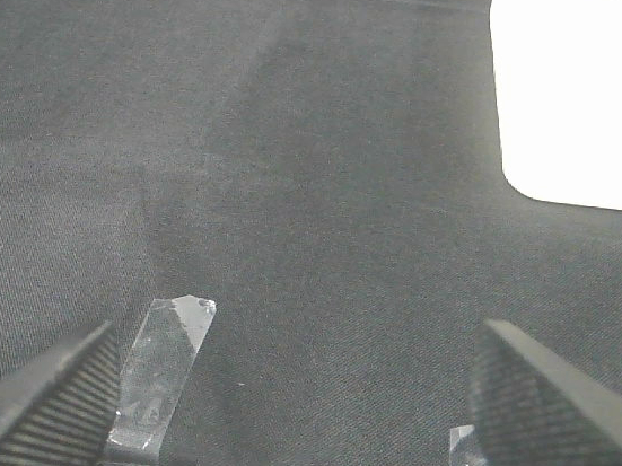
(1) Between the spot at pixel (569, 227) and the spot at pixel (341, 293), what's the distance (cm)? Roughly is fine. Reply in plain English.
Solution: Somewhere around 18 cm.
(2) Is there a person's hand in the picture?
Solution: No, there isn't.
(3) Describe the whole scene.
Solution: The camera looks down at a dark grey fabric surface with faint creases, and two ridged grey gripper fingers show at the lower left and lower right. A shiny clear strip that looks like tape lies near the left finger, and a small piece of something similar shows by the right one. A plain white object with a rounded corner fills the upper right.
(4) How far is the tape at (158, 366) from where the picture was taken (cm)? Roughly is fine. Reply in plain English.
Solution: I'd say 35 cm.
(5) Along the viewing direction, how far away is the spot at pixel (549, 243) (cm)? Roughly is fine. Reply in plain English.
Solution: Around 41 cm.
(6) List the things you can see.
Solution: Dark grey fabric, clear tape-like strips, a white rounded-corner object, two gripper fingers
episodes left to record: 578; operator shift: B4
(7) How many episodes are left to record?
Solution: 578 episodes
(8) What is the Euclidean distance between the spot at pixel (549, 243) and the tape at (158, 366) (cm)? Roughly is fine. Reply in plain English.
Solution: Best guess: 28 cm.
